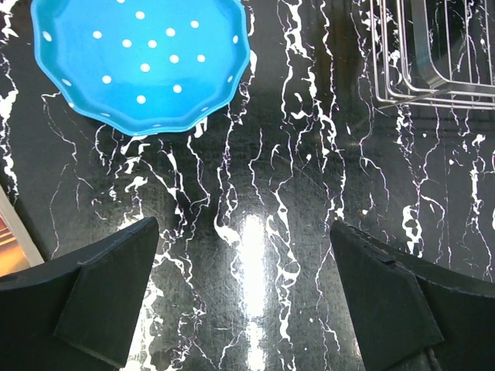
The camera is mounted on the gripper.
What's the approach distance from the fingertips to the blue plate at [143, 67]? Around 19.8 centimetres
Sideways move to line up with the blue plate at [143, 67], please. 10.3 centimetres to the left
